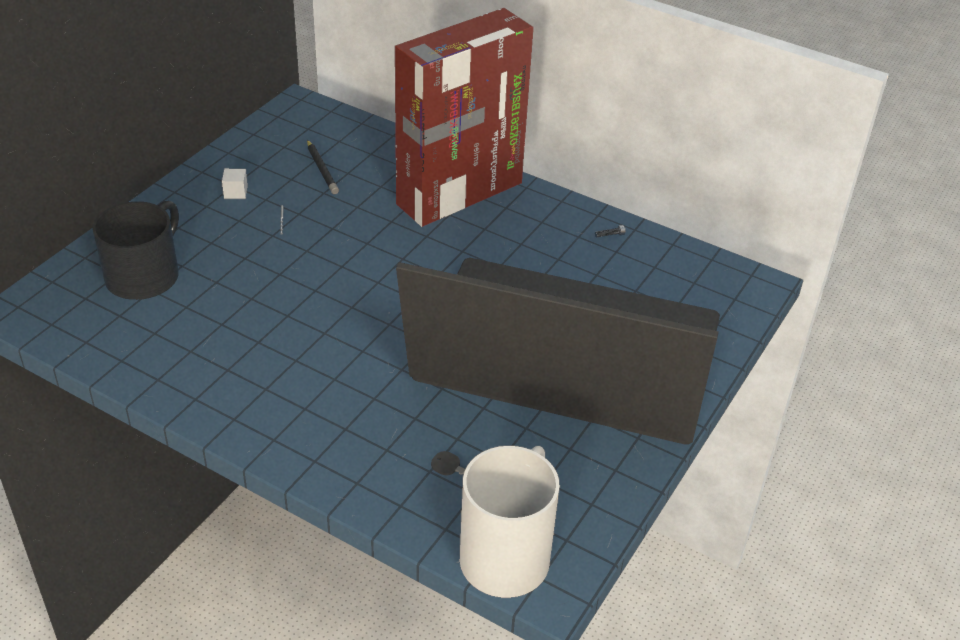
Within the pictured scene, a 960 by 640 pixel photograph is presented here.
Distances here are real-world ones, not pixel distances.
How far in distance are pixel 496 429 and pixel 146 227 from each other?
1.631 feet

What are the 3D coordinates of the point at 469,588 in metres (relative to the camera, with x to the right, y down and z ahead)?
(-0.010, 0.251, 1.146)

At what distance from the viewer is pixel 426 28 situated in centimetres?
168.7

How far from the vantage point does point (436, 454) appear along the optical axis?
49.65 inches

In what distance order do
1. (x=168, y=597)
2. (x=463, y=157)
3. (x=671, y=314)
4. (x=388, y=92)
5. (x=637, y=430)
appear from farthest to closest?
(x=168, y=597)
(x=388, y=92)
(x=463, y=157)
(x=671, y=314)
(x=637, y=430)

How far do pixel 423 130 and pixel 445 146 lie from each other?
0.159 feet

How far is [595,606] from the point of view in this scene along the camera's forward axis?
1.149 metres

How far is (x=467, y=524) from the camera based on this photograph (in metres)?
1.102

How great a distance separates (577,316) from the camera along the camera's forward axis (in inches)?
45.64

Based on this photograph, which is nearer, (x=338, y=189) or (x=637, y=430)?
(x=637, y=430)

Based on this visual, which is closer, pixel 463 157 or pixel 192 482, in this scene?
pixel 463 157

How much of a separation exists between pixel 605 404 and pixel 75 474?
0.807m

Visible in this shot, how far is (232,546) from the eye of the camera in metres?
1.998

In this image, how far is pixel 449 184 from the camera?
152.7cm

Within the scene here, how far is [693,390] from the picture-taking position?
1.202m

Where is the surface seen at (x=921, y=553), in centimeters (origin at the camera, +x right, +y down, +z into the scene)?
(73.4, 38.8, 204.0)

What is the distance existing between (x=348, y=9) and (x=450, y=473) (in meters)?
0.794
